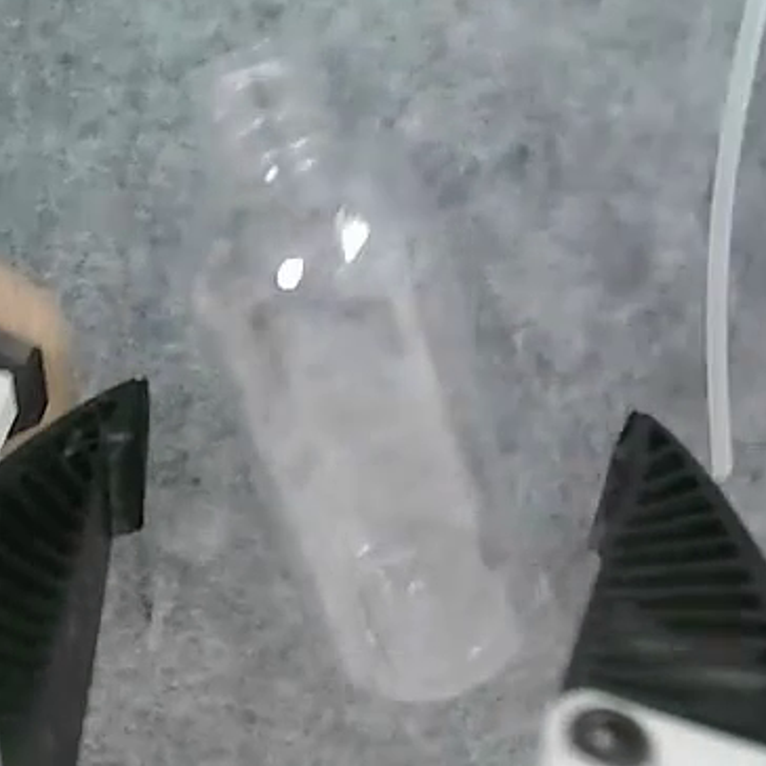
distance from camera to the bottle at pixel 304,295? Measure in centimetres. 17.6
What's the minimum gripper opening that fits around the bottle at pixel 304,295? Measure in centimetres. 3.8
